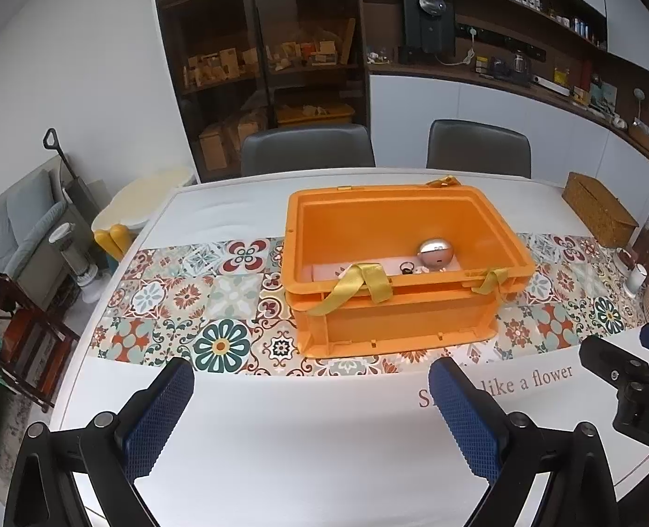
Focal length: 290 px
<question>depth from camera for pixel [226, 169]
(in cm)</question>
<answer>137 cm</answer>
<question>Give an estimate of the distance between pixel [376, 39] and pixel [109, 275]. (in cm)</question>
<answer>213 cm</answer>
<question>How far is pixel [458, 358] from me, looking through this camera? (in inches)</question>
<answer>14 in</answer>
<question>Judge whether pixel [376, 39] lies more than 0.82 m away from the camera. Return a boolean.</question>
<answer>true</answer>
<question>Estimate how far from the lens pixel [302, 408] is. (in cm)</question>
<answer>32 cm</answer>
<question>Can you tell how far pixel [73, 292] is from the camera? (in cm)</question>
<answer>148 cm</answer>
